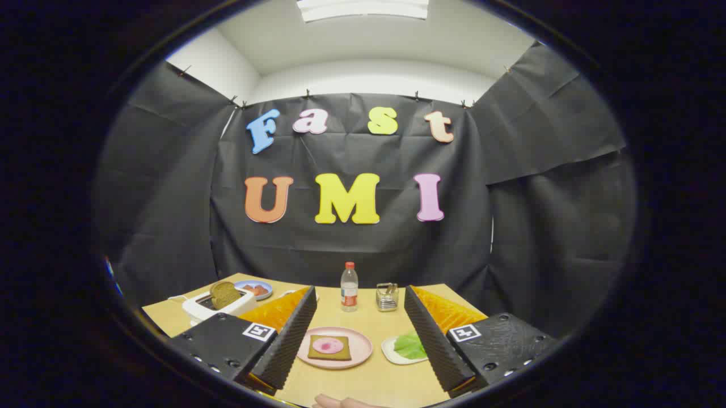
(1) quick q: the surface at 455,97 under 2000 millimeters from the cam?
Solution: Yes
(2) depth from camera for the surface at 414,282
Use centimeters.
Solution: Its depth is about 98.5 centimeters.
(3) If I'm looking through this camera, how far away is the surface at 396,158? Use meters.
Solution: It's 1.050 meters away.
